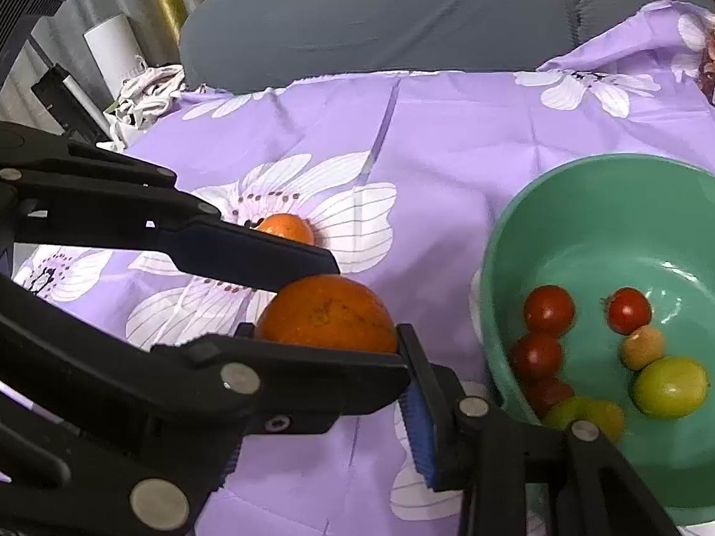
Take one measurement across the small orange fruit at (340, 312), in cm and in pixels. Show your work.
Actual size ≈ 3.4 cm
Edges: (268, 305), (390, 317)
Size in the image = √((390 - 268)² + (317 - 305)²) = 123 px
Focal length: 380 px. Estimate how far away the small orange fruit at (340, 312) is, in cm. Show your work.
Distance = focal length · actual size / size in the image = 380 · 3.4 / 123 = 10.5 cm
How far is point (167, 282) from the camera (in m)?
0.305
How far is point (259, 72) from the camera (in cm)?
67.1
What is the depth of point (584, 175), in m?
0.186
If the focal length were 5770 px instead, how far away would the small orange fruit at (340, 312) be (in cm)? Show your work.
Distance = focal length · actual size / size in the image = 5770 · 3.4 / 123 = 159.5 cm
